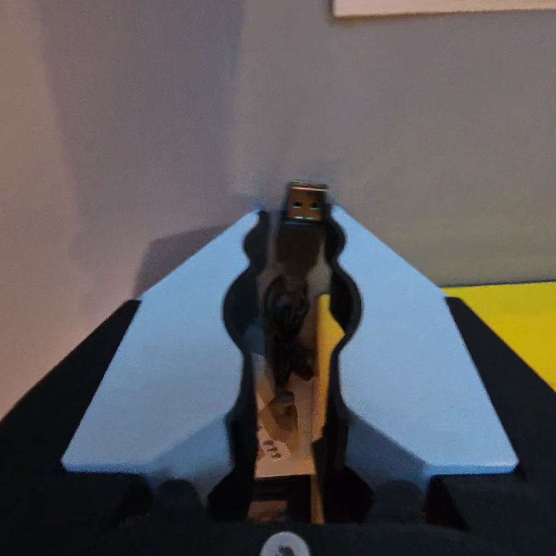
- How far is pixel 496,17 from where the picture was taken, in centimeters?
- Approximately 10.7 centimeters.
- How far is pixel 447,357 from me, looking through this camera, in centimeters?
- The depth is 8.0 centimeters.
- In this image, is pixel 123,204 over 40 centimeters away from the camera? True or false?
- false
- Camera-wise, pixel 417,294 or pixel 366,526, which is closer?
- Pixel 366,526 is in front.
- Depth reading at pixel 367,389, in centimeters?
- 7.5 centimeters, roughly.
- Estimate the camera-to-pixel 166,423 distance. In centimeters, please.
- About 7.2 centimeters.
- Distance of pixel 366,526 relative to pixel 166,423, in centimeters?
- Approximately 3.4 centimeters.
